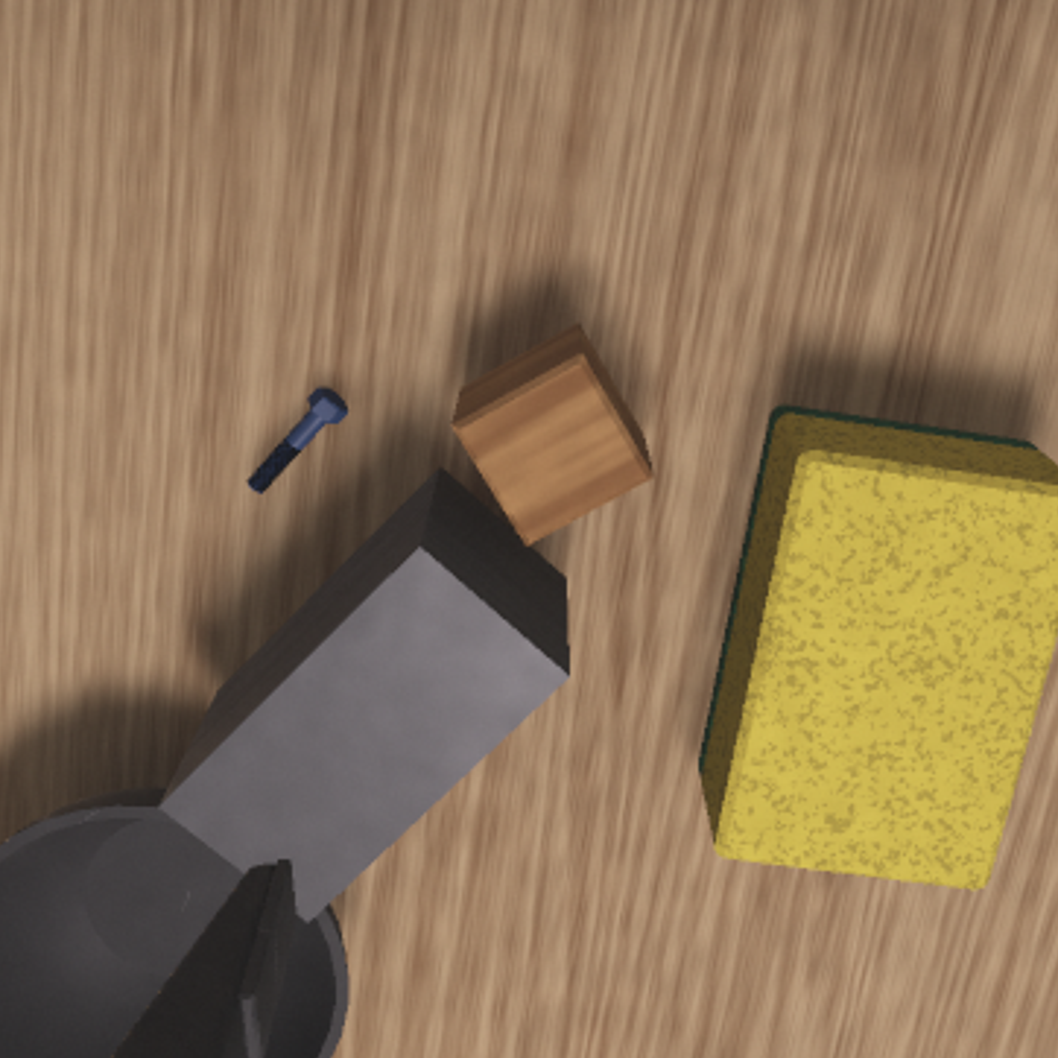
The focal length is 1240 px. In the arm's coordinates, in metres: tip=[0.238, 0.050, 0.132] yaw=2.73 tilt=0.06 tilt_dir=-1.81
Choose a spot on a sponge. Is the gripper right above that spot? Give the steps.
Sponge: pixel (887, 647)
Where the gripper would land: (656, 440)
Error right in the image ~ 0.046 m
Error up in the image ~ -0.036 m
Image right, in the arm's axes = (cos(yaw), sin(yaw)) = (cos(2.73), sin(2.73)) = (-0.916, 0.400)
Image up, in the arm's axes = (-sin(yaw), cos(yaw)) = (-0.400, -0.916)
Move = error right * image right + error up * image up = 0.046 * (-0.916, 0.400) + (-0.036) * (-0.400, -0.916) = (-0.028, 0.051) m
Goal = tip + move = (0.238, 0.050) + (-0.028, 0.051) = (0.210, 0.101) m
Length of the move = sqrt((-0.028)**2 + 0.051**2) = 0.058 m
Lined up (within 0.02 m)? 0.058 >= 0.02, so no
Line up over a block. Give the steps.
Block: pixel (550, 434)
Where the gripper would land: (656, 440)
Error right in the image ~ -0.024 m
Error up in the image ~ 0.012 m
Image right, in the arm's axes = (cos(yaw), sin(yaw)) = (cos(2.73), sin(2.73)) = (-0.916, 0.400)
Image up, in the arm's axes = (-sin(yaw), cos(yaw)) = (-0.400, -0.916)
Move = error right * image right + error up * image up = -0.024 * (-0.916, 0.400) + 0.012 * (-0.400, -0.916) = (0.017, -0.021) m
Goal = tip + move = (0.238, 0.050) + (0.017, -0.021) = (0.255, 0.029) m
Length of the move = sqrt(0.017**2 + (-0.021)**2) = 0.027 m
Lined up already (within 0.02 m)? 0.027 >= 0.02, so no
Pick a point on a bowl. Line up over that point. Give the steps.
Bowl: pixel (106, 939)
Where the gripper would land: (656, 440)
Error right in the image ~ -0.139 m
Error up in the image ~ -0.129 m
Image right, in the arm's axes = (cos(yaw), sin(yaw)) = (cos(2.73), sin(2.73)) = (-0.916, 0.400)
Image up, in the arm's axes = (-sin(yaw), cos(yaw)) = (-0.400, -0.916)
Move = error right * image right + error up * image up = -0.139 * (-0.916, 0.400) + (-0.129) * (-0.400, -0.916) = (0.179, 0.063) m
Goal = tip + move = (0.238, 0.050) + (0.179, 0.063) = (0.417, 0.113) m
Length of the move = sqrt(0.179**2 + 0.063**2) = 0.190 m
Lined up already (within 0.02 m)? 0.190 >= 0.02, so no
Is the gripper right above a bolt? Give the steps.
Bolt: pixel (299, 436)
Where the gripper would land: (656, 440)
Error right in the image ~ -0.080 m
Error up in the image ~ 0.004 m
Image right, in the arm's axes = (cos(yaw), sin(yaw)) = (cos(2.73), sin(2.73)) = (-0.916, 0.400)
Image up, in the arm's axes = (-sin(yaw), cos(yaw)) = (-0.400, -0.916)
Move = error right * image right + error up * image up = -0.080 * (-0.916, 0.400) + 0.004 * (-0.400, -0.916) = (0.072, -0.036) m
Goal = tip + move = (0.238, 0.050) + (0.072, -0.036) = (0.310, 0.014) m
Length of the move = sqrt(0.072**2 + (-0.036)**2) = 0.080 m
Lined up (within 0.02 m)? 0.080 >= 0.02, so no
